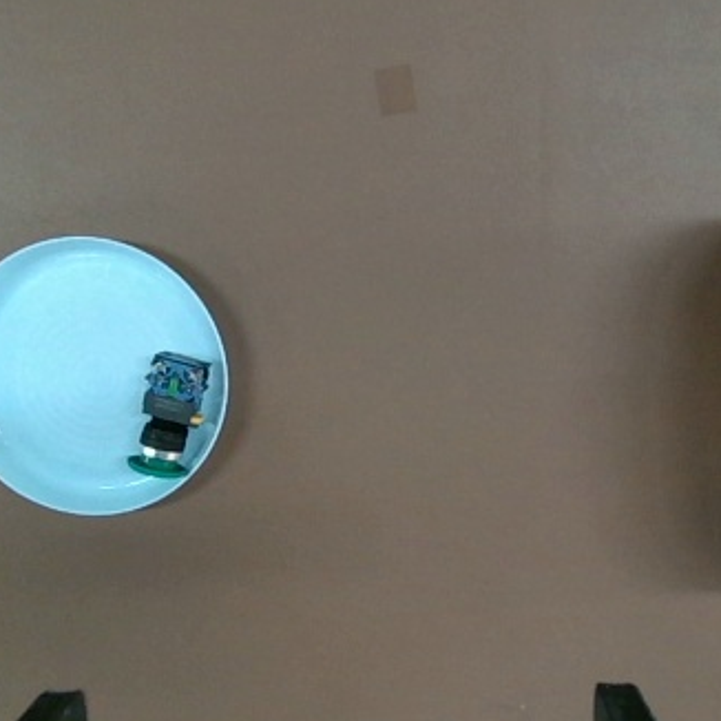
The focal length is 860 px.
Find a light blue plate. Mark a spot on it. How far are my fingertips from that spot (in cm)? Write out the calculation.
Where the fingertips would meet: at (346, 703), depth ~ 16.4 cm
Light blue plate: at (56, 335), depth ~ 57.3 cm
Ahead = object depth - fingertip depth = 57.3 - 16.4 = 40.9 cm
Right of the fingertips ~ -22.0 cm
Down from the fingertips ~ -9.2 cm
Straight-line distance = sqrt(ahead**2 + right**2 + down**2) = sqrt(40.9**2 + (-22.0)**2 + (-9.2)**2) = 47.3 cm
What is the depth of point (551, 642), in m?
0.605
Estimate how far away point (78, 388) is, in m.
0.578
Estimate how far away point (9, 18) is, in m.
0.545
